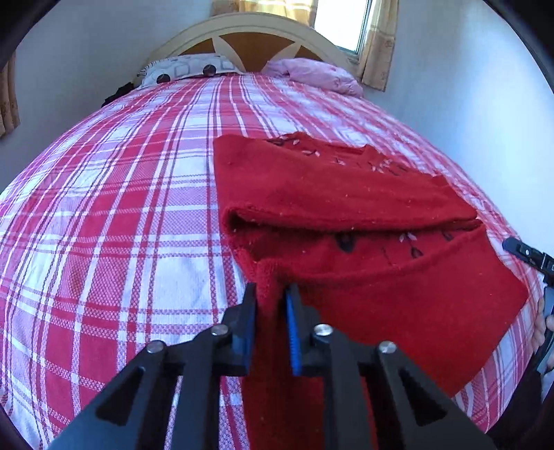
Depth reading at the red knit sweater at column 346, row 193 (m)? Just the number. 0.212
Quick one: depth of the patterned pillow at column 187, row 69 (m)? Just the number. 0.853
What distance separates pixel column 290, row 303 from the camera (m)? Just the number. 0.096
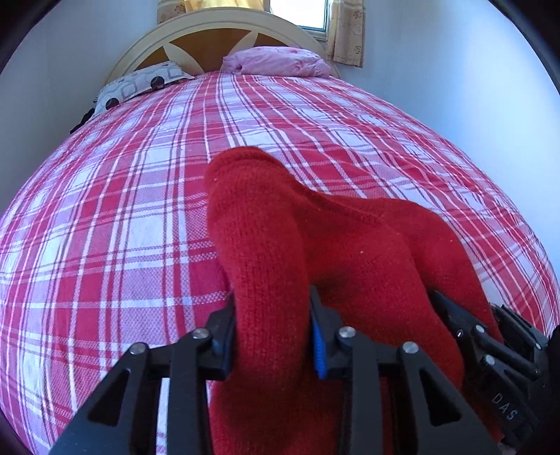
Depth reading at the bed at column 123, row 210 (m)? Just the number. 0.215
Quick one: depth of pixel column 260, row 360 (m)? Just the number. 0.079
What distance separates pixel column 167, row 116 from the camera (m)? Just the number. 0.459
